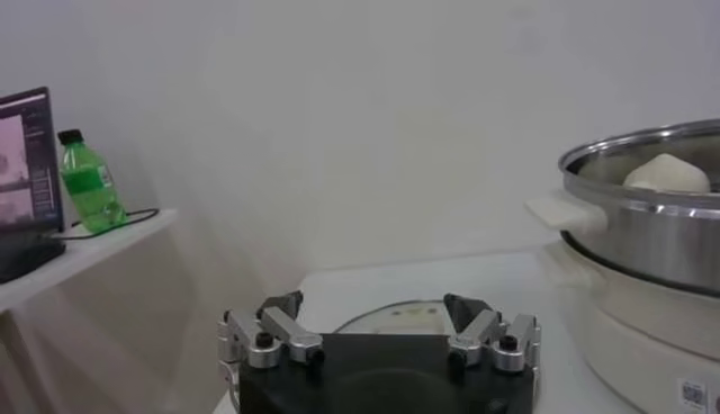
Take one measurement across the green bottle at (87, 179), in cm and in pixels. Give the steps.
True span ~ 6.9 cm
Edges: (65, 188), (108, 171)
Span in the image = sqrt((108 - 65)**2 + (188 - 171)**2) = 46 px
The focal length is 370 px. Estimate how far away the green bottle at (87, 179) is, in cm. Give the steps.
Depth = focal length * true span / span in the image = 370 * 6.9 / 46 = 55.5 cm
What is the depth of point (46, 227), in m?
0.644
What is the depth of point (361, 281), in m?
0.703
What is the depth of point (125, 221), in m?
0.624
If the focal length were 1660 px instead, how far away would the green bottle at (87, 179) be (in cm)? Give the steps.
Depth = focal length * true span / span in the image = 1660 * 6.9 / 46 = 249.0 cm
